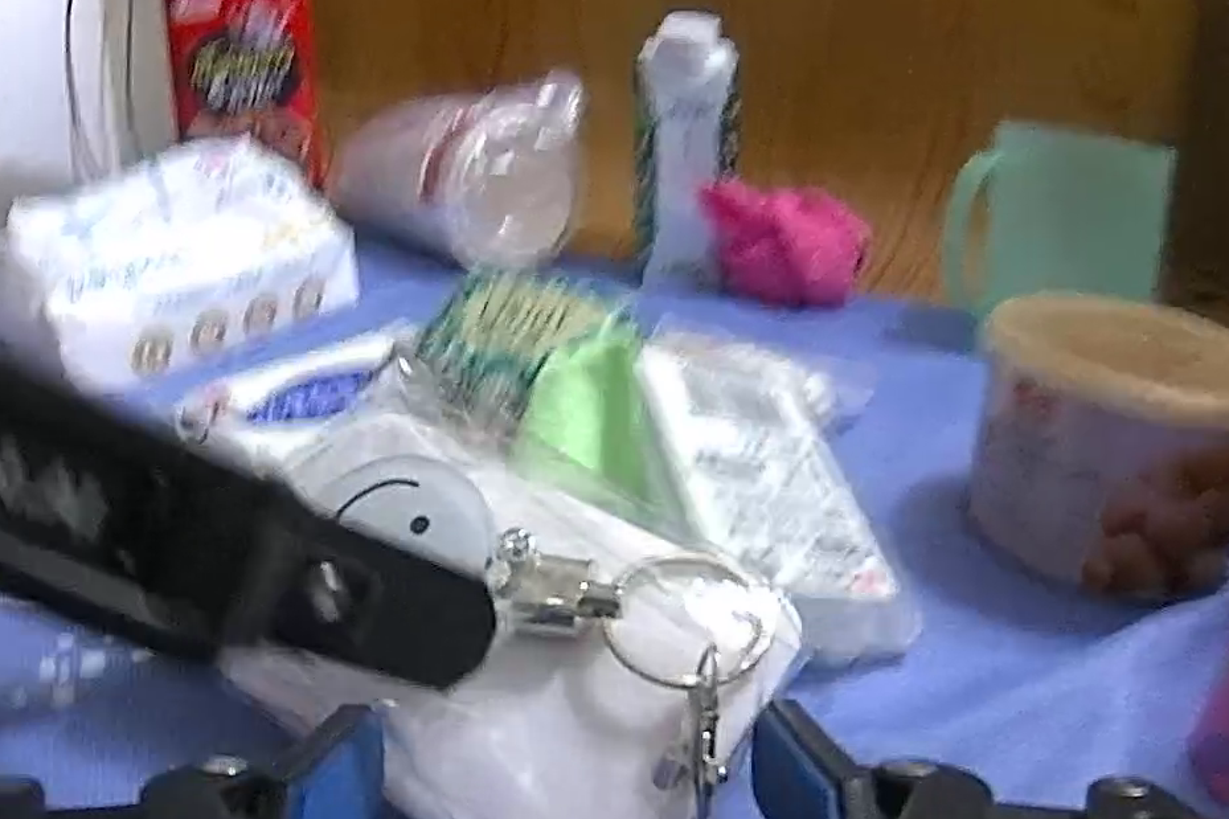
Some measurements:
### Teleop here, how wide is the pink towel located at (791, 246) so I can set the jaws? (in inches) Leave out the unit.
2.7

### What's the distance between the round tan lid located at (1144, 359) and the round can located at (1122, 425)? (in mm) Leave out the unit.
33

